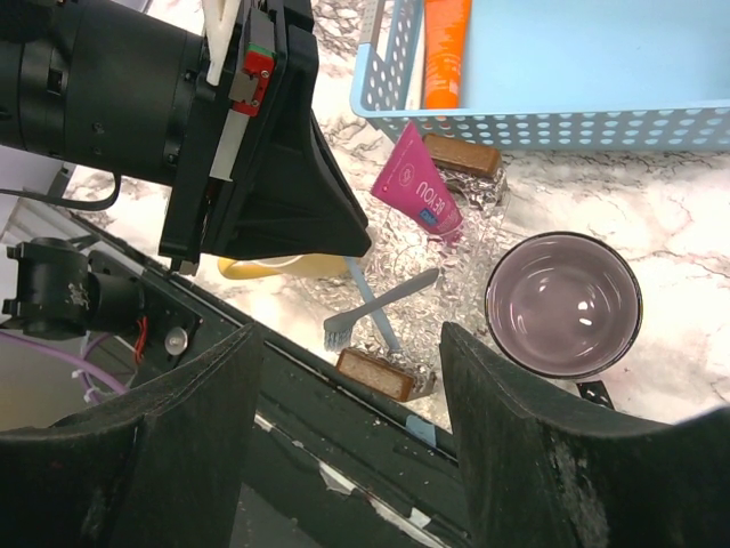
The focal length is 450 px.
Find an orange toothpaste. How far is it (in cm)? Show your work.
Pixel: (447, 50)
Opposite edges: (426, 54), (462, 54)
Span in the image = 462 - 426 = 36 px
Physical span ≈ 3.3 cm
Depth = focal length * physical span / span in the image = 450 * 3.3 / 36 = 41.2 cm
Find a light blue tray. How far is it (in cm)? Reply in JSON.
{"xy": [564, 74], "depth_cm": 37.8}
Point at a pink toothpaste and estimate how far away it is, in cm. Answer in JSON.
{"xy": [408, 183], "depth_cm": 27.1}
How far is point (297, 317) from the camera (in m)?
0.438
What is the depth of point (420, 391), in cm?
31.9
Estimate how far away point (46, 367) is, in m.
0.555
